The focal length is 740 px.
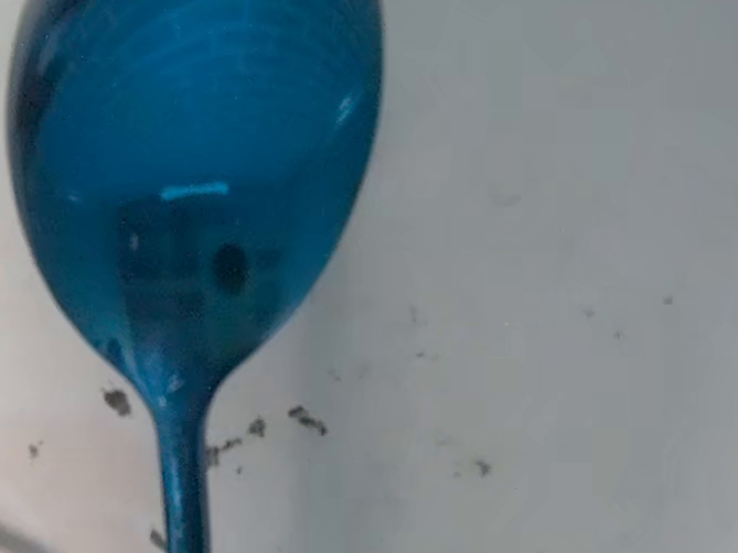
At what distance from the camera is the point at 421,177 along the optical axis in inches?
4.24

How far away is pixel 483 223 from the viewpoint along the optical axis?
109mm

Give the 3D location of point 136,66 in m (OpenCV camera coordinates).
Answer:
(-0.025, -0.021, 0.081)

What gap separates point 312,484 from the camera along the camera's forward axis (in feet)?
0.337

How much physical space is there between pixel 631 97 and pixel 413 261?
3.3cm

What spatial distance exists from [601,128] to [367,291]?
35mm

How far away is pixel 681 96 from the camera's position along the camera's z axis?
0.115m

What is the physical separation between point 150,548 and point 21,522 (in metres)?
0.019

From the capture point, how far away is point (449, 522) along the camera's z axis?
0.349 feet

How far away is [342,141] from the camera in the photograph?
0.293 feet

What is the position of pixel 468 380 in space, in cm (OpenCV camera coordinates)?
(1.3, 1.4, 10.8)

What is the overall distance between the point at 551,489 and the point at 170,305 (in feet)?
0.197

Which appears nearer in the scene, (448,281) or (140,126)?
(140,126)

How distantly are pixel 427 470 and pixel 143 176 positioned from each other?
0.054 m

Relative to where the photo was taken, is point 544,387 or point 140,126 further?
point 544,387

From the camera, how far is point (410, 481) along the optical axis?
106 mm

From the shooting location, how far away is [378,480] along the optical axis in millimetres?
105

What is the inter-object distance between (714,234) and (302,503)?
0.063m

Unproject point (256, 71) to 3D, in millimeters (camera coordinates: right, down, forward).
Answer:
(-13, -20, 83)

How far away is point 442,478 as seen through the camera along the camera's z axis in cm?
10.7
